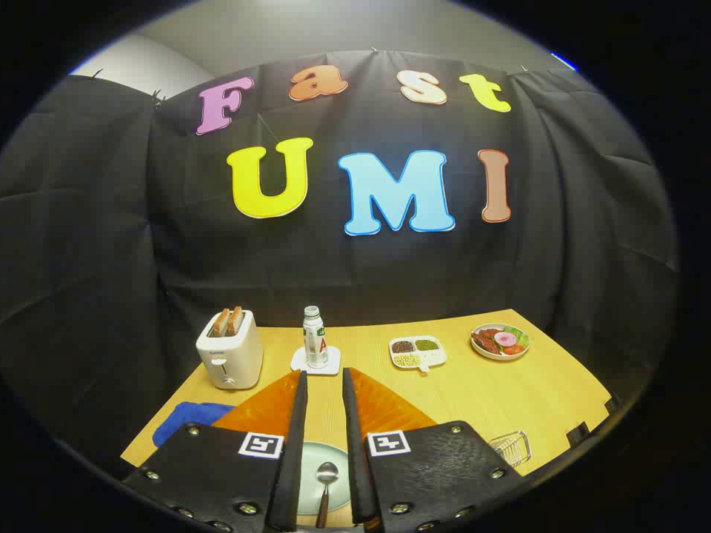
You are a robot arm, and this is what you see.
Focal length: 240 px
The white toaster located at (230, 350) and the bottle located at (315, 337) differ in depth, and the closer of them is the white toaster.
The divided dish located at (416, 351) and the blue cloth located at (187, 411) differ in depth, and the closer of them is the blue cloth.
The surface at (157, 288) and the food plate located at (499, 341) differ in depth, and the closer of them is the food plate located at (499, 341).
The surface at (226, 431) and the surface at (469, 321) differ in depth, and the closer of them is the surface at (226, 431).
The surface at (462, 312) and the surface at (478, 360) differ in depth, and the closer of them is the surface at (478, 360).
